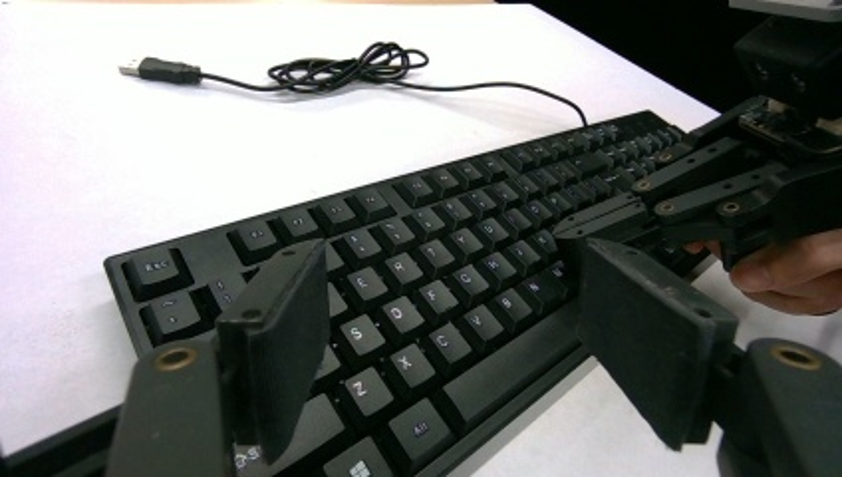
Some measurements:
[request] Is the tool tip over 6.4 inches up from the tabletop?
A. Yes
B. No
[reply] B
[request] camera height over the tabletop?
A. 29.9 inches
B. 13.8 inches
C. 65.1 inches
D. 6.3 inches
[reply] D
